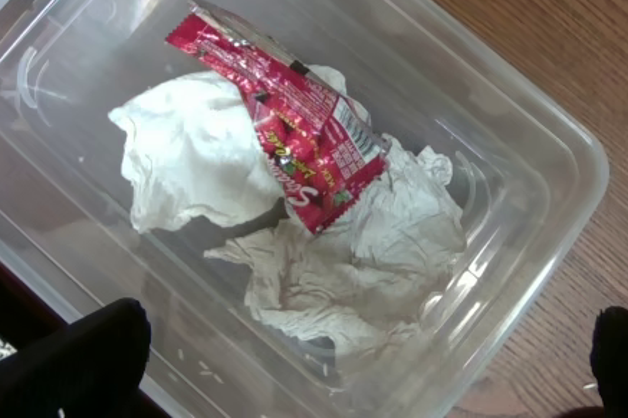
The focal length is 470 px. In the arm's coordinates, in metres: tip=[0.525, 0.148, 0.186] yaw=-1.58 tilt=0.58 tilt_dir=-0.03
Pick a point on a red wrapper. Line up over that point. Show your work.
Red wrapper: pixel (324, 150)
Where the gripper would land: (365, 258)
Error right in the picture ~ -0.022 m
Error up in the picture ~ 0.059 m
Picture right, in the arm's axes = (cos(yaw), sin(yaw)) = (cos(-1.58), sin(-1.58)) = (-0.009, -1.000)
Picture up, in the arm's axes = (-sin(yaw), cos(yaw)) = (1.000, -0.009)
Move = error right * picture right + error up * picture up = -0.022 * (-0.009, -1.000) + 0.059 * (1.000, -0.009) = (0.059, 0.021) m
New position = tip + move = (0.525, 0.148) + (0.059, 0.021) = (0.584, 0.169) m
Length of the move = sqrt(0.059**2 + 0.021**2) = 0.063 m
Lined up before the move (within 0.02 m)? 0.063 >= 0.02, so no
